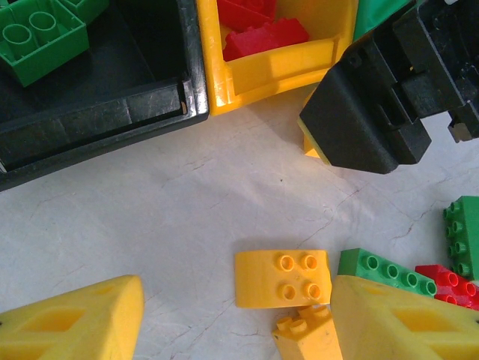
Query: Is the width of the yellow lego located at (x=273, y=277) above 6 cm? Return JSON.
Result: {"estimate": false}
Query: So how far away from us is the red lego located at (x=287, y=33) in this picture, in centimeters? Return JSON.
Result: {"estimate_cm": 20.9}
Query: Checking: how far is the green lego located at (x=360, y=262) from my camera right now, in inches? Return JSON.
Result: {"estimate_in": 7.4}
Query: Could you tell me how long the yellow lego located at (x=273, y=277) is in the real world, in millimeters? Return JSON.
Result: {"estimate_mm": 57}
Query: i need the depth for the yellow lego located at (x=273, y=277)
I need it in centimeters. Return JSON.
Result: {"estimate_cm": 16.5}
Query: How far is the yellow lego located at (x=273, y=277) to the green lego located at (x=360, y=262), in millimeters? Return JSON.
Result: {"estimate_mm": 63}
